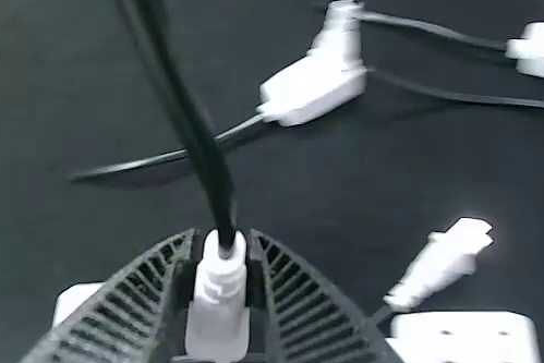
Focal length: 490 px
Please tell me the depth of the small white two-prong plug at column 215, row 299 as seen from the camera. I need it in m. 0.120 m
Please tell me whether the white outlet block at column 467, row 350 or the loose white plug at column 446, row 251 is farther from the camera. the loose white plug
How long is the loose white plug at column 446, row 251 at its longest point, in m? 0.056 m
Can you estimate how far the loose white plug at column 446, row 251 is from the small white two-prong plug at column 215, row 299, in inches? 5.7 in
